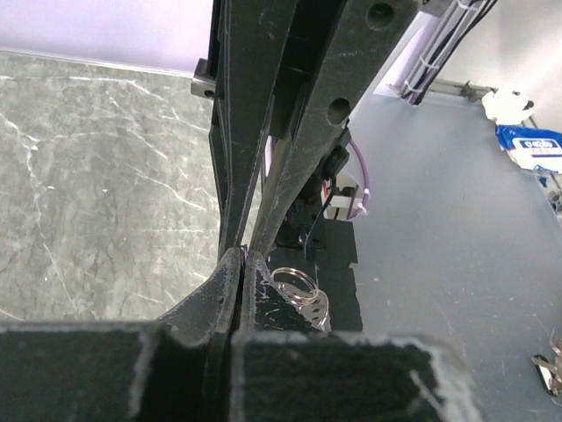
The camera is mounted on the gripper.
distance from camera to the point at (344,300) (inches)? About 18.7 inches.
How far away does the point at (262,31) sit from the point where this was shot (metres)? About 0.118 metres.
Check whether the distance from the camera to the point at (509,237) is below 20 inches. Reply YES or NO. NO.
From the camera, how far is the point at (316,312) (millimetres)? About 455 millimetres.
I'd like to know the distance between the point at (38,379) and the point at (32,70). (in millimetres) About 705 millimetres.
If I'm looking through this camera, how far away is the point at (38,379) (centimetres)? About 3.0 centimetres.
